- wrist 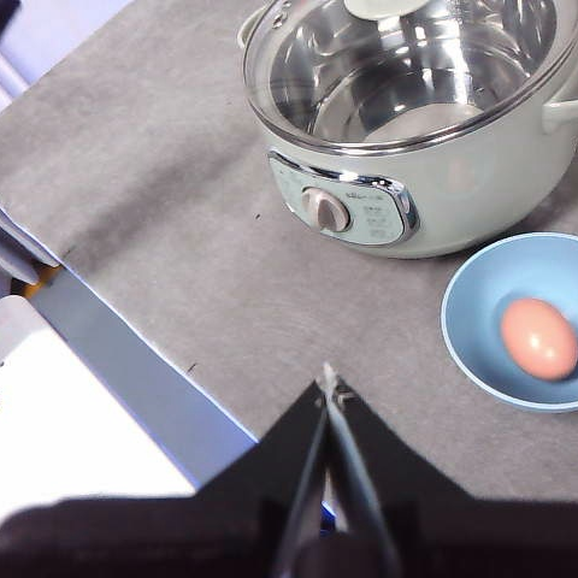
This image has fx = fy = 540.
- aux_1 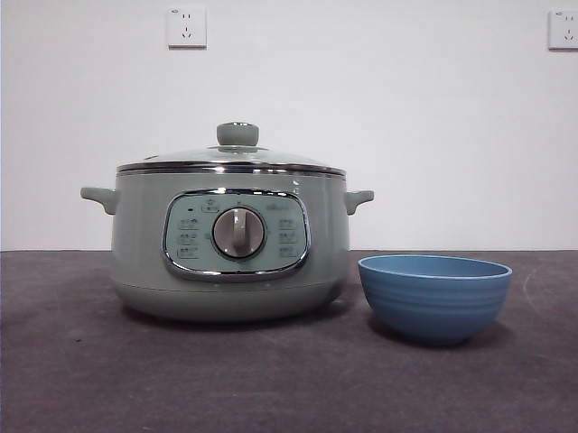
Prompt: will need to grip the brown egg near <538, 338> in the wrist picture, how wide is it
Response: 56 mm.

